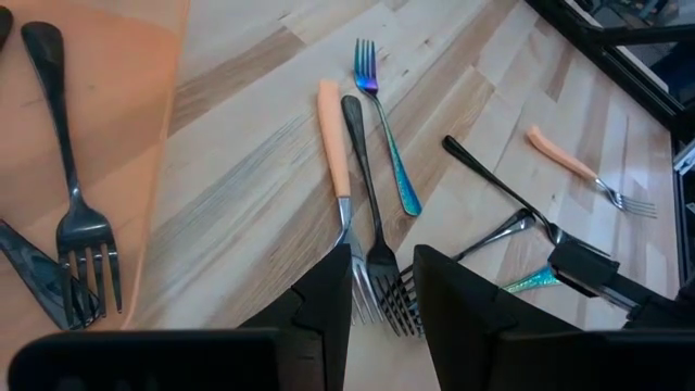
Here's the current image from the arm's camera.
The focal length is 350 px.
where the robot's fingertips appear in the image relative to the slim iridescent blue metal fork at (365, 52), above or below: below
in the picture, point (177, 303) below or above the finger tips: below
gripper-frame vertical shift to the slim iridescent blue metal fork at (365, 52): up by 7.3 cm
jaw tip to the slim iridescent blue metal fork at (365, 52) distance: 28.8 cm
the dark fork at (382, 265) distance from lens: 25.8 cm
